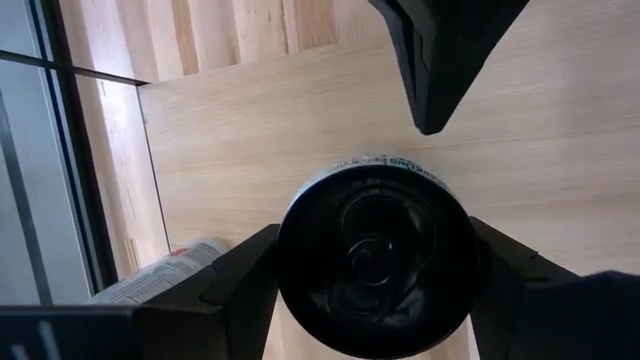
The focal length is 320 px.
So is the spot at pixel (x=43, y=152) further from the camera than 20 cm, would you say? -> yes
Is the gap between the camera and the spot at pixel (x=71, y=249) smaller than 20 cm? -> no
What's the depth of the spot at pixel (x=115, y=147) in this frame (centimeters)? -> About 34 cm from the camera.
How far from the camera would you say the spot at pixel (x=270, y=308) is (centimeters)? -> Close to 9 cm.
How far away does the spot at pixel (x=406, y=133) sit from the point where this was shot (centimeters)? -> I'd say 24 cm.
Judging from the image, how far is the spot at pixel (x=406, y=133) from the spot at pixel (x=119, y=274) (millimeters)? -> It's about 343 mm.
